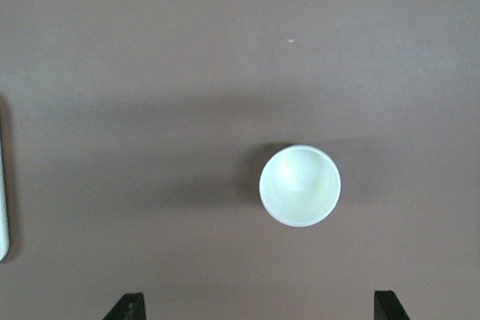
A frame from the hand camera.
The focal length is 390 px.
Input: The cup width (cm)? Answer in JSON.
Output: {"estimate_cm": 7.8}
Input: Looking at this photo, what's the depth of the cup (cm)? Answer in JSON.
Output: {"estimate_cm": 43.9}
